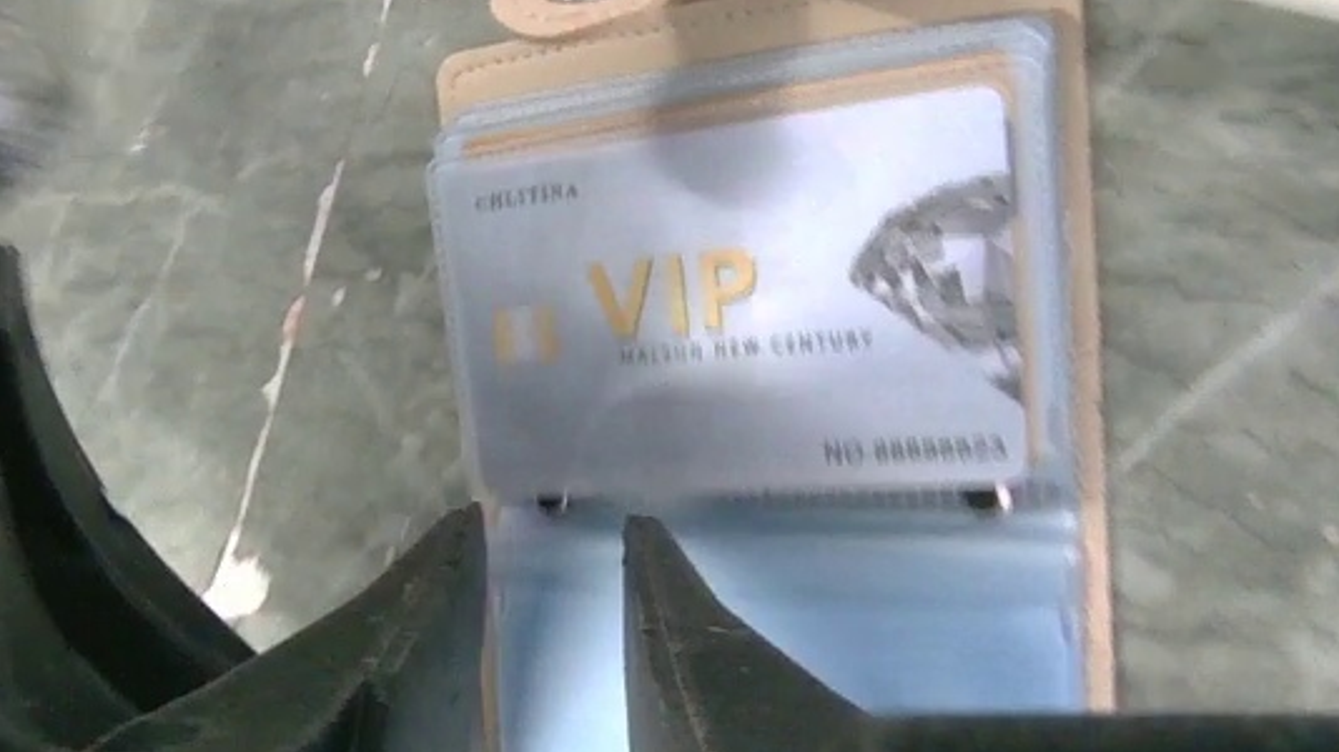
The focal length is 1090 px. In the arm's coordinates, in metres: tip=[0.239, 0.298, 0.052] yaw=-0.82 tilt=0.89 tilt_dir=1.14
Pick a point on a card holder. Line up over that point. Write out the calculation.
Card holder: at (753, 161)
Spot straight below the gripper: (661, 496)
Gap right in the picture ≈ 0.022 m
Gap up in the picture ≈ 0.052 m
Picture right, in the arm's axes = (cos(yaw), sin(yaw)) = (cos(-0.82), sin(-0.82)) = (0.682, -0.731)
Picture up, in the arm's axes = (-sin(yaw), cos(yaw)) = (0.731, 0.682)
Move = gap right × picture right + gap up × picture up = 0.022 × (0.682, -0.731) + 0.052 × (0.731, 0.682) = (0.053, 0.019) m
Target = tip + move = (0.239, 0.298) + (0.053, 0.019) = (0.292, 0.317) m
Length of the move = √(0.053² + 0.019²) = 0.056 m
Already lined up (within 0.02 m)? 0.056 ≥ 0.02, so no
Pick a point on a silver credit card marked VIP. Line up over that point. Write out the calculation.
Silver credit card marked VIP: at (738, 287)
Spot straight below the gripper: (661, 496)
Gap right in the picture ≈ 0.019 m
Gap up in the picture ≈ 0.035 m
Picture right, in the arm's axes = (cos(yaw), sin(yaw)) = (cos(-0.82), sin(-0.82)) = (0.682, -0.731)
Picture up, in the arm's axes = (-sin(yaw), cos(yaw)) = (0.731, 0.682)
Move = gap right × picture right + gap up × picture up = 0.019 × (0.682, -0.731) + 0.035 × (0.731, 0.682) = (0.039, 0.010) m
Target = tip + move = (0.239, 0.298) + (0.039, 0.010) = (0.278, 0.308) m
Length of the move = √(0.039² + 0.010²) = 0.040 m
Already lined up (within 0.02 m)? 0.040 ≥ 0.02, so no
